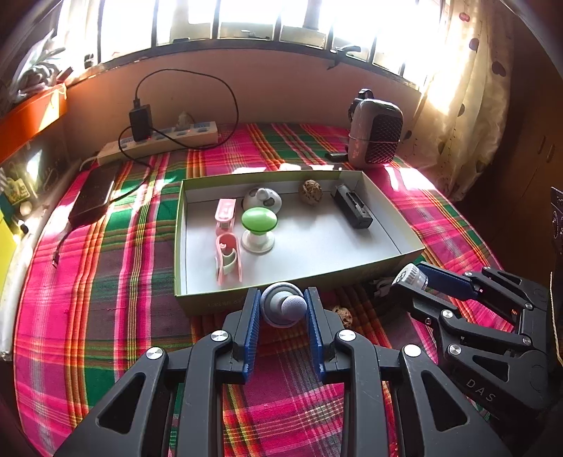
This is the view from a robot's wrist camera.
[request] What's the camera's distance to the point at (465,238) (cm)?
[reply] 27.8
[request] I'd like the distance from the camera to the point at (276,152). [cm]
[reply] 37.1
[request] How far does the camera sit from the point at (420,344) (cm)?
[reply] 15.8
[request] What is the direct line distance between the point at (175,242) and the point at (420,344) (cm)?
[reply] 24.0
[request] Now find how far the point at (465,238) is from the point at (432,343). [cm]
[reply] 23.5
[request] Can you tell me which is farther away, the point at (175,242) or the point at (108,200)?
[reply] point at (108,200)
